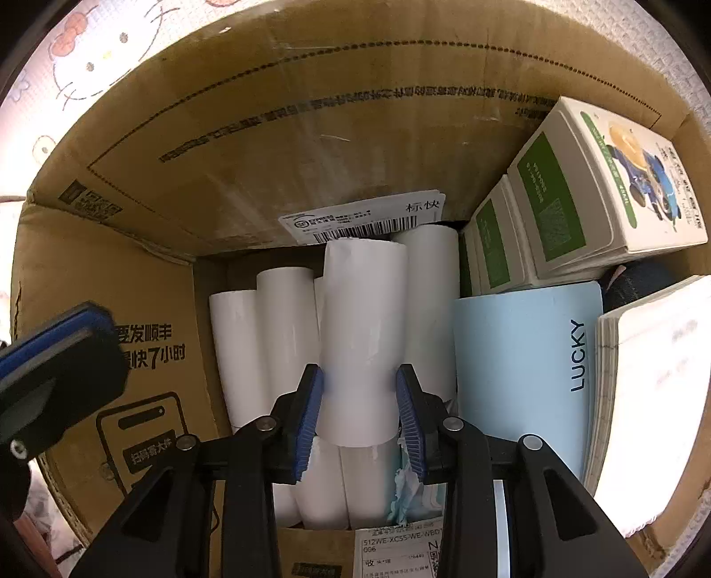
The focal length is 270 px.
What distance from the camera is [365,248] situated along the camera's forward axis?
4.57 inches

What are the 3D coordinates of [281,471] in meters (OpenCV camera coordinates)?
(-0.022, 0.049, 0.063)

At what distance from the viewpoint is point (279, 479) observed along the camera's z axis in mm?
64

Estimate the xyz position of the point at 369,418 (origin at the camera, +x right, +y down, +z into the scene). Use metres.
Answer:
(0.005, 0.055, 0.115)

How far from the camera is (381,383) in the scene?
4.63 inches

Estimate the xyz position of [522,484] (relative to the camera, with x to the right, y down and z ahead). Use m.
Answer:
(0.047, 0.053, 0.053)

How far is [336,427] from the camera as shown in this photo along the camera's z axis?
11.7cm

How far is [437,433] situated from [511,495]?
35mm

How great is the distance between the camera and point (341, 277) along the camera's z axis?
4.63 inches

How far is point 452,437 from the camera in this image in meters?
0.071

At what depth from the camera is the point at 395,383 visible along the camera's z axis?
12.0 cm

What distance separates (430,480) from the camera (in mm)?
65

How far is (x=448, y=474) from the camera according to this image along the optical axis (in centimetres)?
6.4
